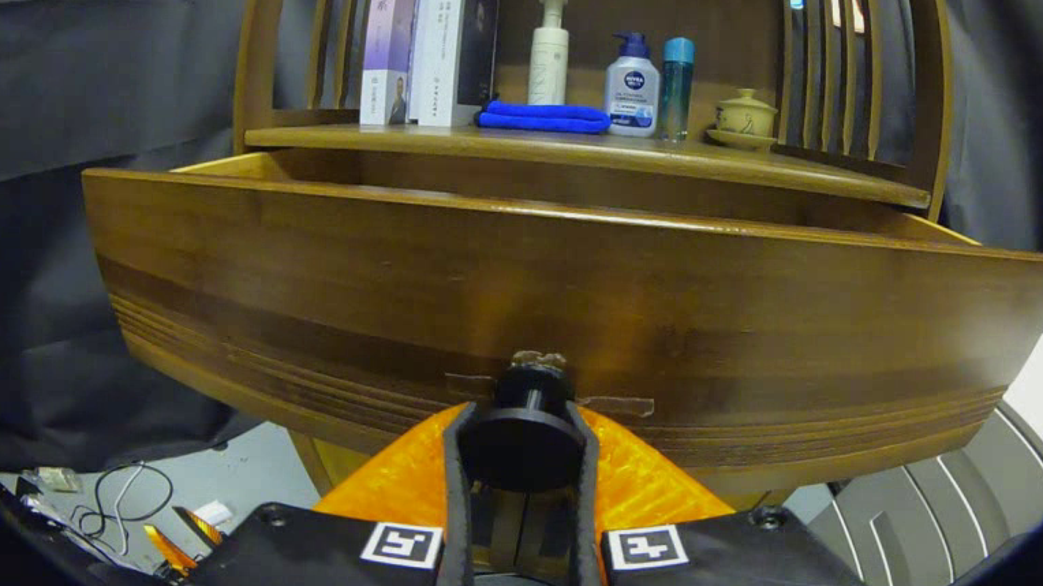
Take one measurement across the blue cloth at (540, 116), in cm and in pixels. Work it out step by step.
Actual size ≈ 12.7 cm
Edge pixels: (480, 113), (609, 121)
Size in pixels = √((609 − 480)² + (121 − 113)²) = 129 px
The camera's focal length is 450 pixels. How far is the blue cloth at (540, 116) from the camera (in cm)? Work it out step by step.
Depth = focal length × actual size / size in pixels = 450 × 12.7 / 129 = 44.3 cm
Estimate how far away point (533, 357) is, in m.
0.143
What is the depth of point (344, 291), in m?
0.143
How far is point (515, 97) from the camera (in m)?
0.564
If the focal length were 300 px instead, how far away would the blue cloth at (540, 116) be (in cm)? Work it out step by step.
Depth = focal length × actual size / size in pixels = 300 × 12.7 / 129 = 29.5 cm
